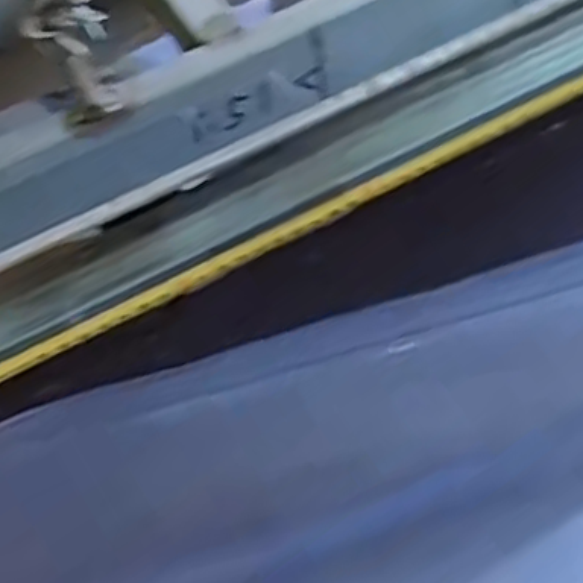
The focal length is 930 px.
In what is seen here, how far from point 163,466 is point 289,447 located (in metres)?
0.05

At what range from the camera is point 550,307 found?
1.287 feet

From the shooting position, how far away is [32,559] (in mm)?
399

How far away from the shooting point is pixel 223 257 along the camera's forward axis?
0.44m

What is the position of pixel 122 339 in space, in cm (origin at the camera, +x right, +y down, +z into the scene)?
(-7.9, 2.1, 44.3)

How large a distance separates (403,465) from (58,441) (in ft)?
0.48

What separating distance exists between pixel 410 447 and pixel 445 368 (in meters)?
0.04

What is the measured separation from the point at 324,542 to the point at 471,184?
194 mm

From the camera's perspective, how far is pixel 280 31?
36.7 centimetres

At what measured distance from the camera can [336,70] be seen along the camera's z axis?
38.0 cm

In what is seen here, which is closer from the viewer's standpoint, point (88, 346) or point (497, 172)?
point (88, 346)

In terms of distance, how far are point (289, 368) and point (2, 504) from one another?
0.423 ft

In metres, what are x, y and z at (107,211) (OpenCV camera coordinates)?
(-0.075, -0.033, 0.377)

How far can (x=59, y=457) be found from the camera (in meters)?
0.40

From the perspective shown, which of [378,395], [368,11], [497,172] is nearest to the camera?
[368,11]

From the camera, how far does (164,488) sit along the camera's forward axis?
0.41 metres

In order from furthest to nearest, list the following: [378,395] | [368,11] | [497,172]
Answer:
[497,172] > [378,395] > [368,11]

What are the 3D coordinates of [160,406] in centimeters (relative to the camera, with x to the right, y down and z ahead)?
(-5.6, 4.8, 41.0)

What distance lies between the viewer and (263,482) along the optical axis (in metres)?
0.41

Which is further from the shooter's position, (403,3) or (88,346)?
(88,346)

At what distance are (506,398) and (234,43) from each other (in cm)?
18.8

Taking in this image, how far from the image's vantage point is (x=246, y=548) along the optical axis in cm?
41.1
